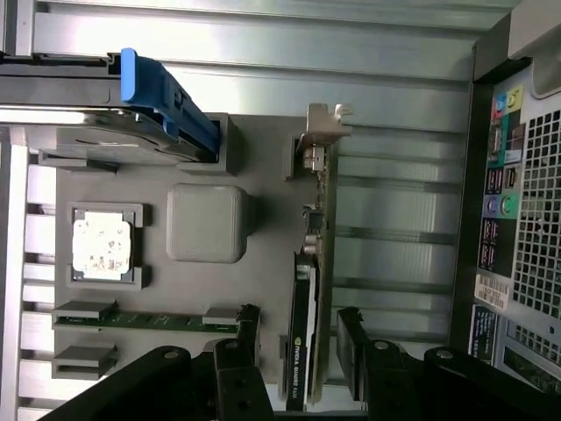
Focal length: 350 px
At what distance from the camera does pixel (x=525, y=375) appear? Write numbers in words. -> twenty-two centimetres
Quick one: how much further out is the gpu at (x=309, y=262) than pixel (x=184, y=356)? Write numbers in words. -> ten centimetres
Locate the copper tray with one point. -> not visible
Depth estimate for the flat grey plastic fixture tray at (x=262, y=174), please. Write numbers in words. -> twenty-seven centimetres
